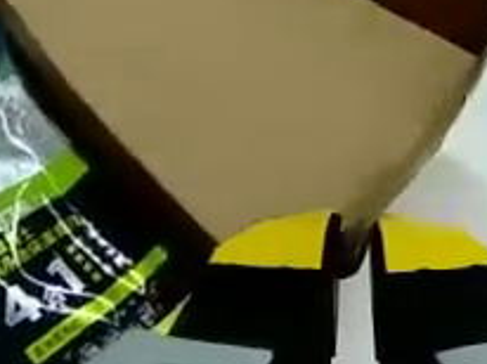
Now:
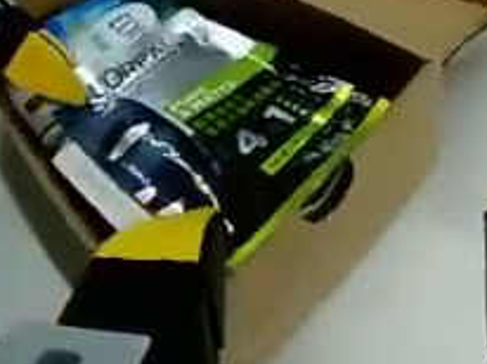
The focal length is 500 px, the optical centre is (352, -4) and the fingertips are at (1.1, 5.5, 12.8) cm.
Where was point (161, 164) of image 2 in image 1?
out of view
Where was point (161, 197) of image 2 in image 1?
out of view
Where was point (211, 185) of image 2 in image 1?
out of view
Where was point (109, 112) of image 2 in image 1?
out of view
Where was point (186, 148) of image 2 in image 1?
out of view
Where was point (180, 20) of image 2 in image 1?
[1, 90]
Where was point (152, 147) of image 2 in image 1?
out of view
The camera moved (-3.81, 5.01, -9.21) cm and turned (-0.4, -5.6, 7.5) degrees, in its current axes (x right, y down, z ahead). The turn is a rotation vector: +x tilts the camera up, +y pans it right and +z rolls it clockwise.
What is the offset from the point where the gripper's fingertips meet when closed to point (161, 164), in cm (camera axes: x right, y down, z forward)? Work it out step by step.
In image 1: out of view, so can't triangulate
Depth by eye ≈ 20.3 cm
Right of the camera ≈ -8.5 cm
Down from the camera ≈ 7.5 cm
From the fingertips = (right, down, depth) - fingertips = (-8.5, 7.5, 20.3) - (1.1, 5.5, 12.8) = (-9.6, 2.0, 7.5) cm
Between the fingers? no
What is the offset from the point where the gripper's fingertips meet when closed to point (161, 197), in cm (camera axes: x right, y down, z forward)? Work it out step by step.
In image 1: out of view, so can't triangulate
Depth by eye ≈ 18.9 cm
Right of the camera ≈ -8.1 cm
Down from the camera ≈ 8.5 cm
From the fingertips = (right, down, depth) - fingertips = (-8.1, 8.5, 18.9) - (1.1, 5.5, 12.8) = (-9.2, 3.0, 6.1) cm
Between the fingers? no
